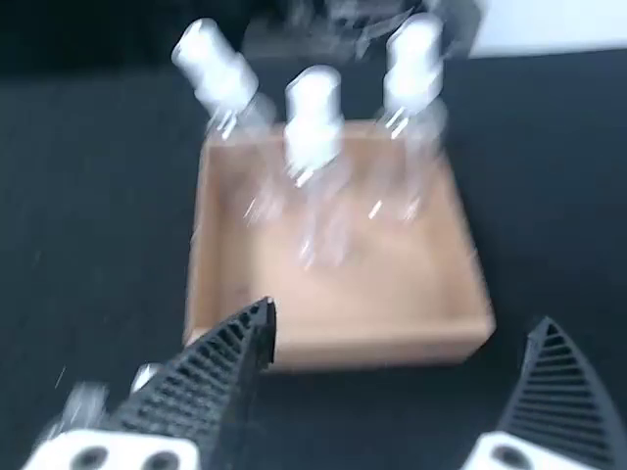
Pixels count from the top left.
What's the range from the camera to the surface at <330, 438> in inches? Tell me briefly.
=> I'd say 9.4 inches.
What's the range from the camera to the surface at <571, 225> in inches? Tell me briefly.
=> I'd say 11.3 inches.
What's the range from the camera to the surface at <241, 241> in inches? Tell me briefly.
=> I'd say 11.4 inches.
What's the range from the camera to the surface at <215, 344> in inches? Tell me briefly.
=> I'd say 4.3 inches.
